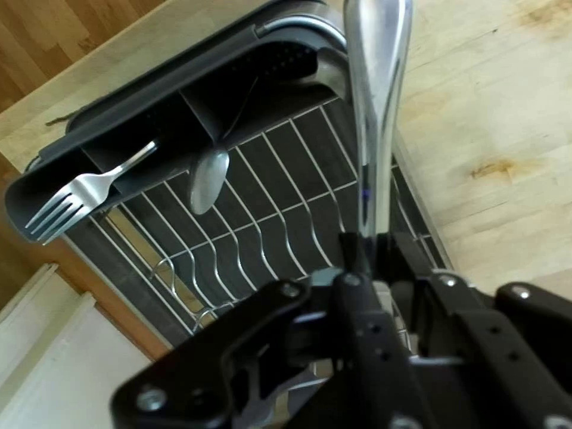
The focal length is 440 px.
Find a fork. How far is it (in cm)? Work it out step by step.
Pixel: (81, 193)
Opposite edges: (80, 175), (101, 203)
Size in the image = √((101 - 80)² + (203 - 175)²) = 35 px
Actual size ≈ 2.7 cm
Depth = focal length × actual size / size in the image = 440 × 2.7 / 35 = 33.9 cm
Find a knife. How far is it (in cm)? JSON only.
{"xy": [378, 65], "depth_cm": 14.8}
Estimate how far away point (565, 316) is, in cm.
10.9
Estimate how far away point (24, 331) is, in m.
1.67
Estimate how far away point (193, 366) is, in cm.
9.1
